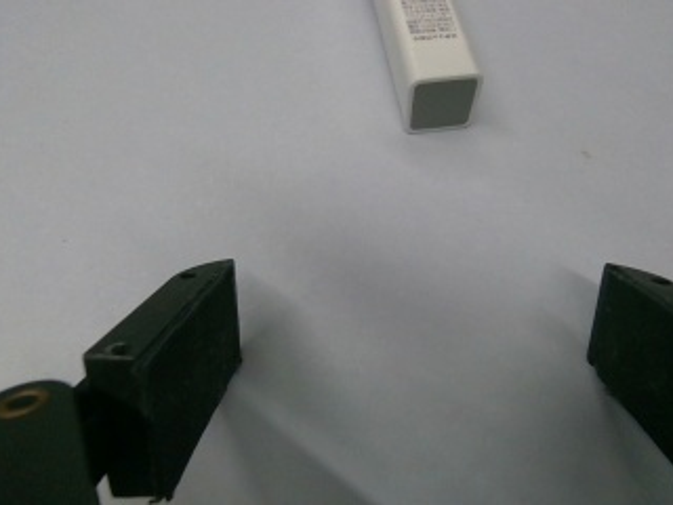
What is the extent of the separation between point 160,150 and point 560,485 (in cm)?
12.8

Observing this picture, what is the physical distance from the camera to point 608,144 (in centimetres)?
12.5

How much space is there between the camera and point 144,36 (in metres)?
0.159

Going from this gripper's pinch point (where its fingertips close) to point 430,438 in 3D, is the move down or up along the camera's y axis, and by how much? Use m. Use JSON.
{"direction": "down", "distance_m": 0.032}

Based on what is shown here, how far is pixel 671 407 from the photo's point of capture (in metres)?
0.064

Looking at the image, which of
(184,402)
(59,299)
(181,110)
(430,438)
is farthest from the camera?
(181,110)

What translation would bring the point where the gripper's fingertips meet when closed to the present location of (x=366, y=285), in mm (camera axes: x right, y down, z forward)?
(-10, 1, -2)

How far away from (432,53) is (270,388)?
92 mm

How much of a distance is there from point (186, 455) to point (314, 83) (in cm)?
11.3

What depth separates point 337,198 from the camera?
0.399 ft

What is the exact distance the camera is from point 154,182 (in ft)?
0.419

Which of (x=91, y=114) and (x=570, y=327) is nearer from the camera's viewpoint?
(x=570, y=327)

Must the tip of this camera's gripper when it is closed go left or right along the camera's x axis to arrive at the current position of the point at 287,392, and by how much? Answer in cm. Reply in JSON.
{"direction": "left", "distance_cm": 2.7}

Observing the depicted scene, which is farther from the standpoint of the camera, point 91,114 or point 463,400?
point 91,114

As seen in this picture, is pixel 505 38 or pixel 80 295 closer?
pixel 80 295

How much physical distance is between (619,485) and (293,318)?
0.246 feet

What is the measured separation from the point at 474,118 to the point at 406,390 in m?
0.082

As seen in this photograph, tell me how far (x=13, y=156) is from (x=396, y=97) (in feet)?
0.365

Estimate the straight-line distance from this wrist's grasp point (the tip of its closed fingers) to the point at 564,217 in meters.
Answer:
0.045

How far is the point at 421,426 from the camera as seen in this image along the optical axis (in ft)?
0.307

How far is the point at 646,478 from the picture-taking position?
8.6 cm

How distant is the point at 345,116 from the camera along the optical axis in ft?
0.445

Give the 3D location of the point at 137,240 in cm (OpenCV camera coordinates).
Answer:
(-5.0, -0.3, 11.9)

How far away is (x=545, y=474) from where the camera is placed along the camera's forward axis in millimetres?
87

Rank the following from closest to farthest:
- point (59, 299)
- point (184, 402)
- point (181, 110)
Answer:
point (184, 402)
point (59, 299)
point (181, 110)

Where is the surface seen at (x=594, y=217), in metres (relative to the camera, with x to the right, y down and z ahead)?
(0.067, -0.009, 0.114)

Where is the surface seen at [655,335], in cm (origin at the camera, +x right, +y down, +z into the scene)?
(5.0, 1.3, 6.8)
